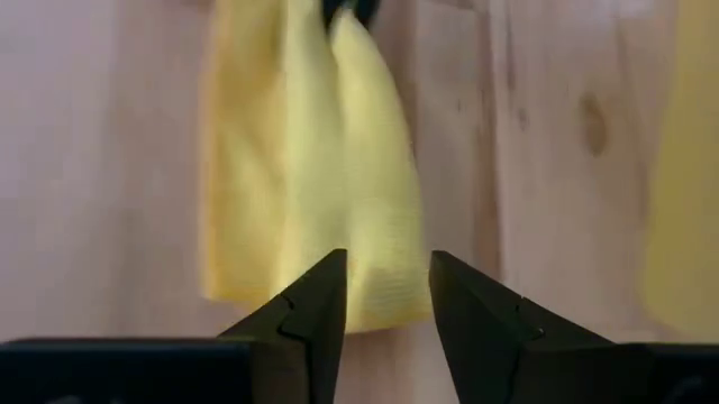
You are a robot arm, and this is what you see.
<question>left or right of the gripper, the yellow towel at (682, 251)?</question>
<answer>Right, that's it.</answer>
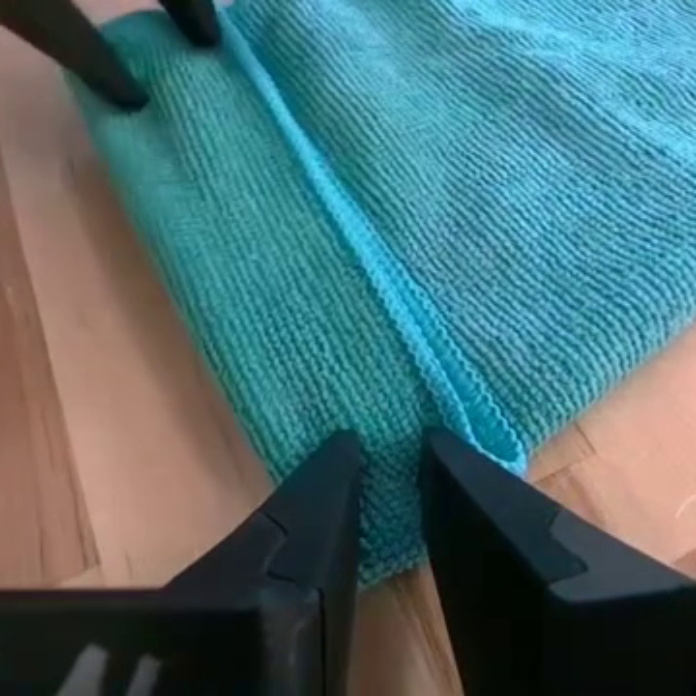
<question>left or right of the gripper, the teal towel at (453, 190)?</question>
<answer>Right, that's it.</answer>
